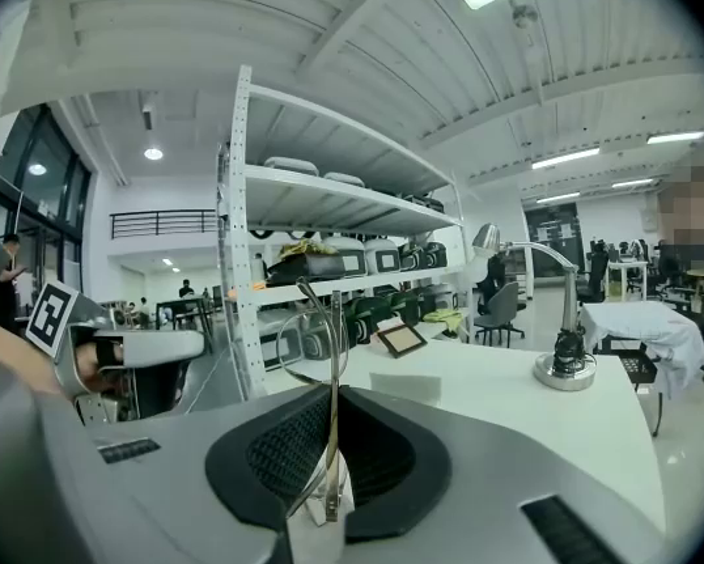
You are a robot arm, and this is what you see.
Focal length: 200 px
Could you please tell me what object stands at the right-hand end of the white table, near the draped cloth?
It is a desk lamp with a round base and a bent arm.
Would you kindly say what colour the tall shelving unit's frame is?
The shelving unit's frame is white.
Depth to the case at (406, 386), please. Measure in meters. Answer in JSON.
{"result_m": 0.38}
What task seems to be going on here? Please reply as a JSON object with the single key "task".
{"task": "holding a pair of glasses with the gripper above or near a white table"}
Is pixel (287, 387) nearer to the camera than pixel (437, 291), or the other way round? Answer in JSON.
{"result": "pixel (287, 387)"}
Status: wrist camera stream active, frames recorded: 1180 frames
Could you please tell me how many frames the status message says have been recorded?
1180 frames
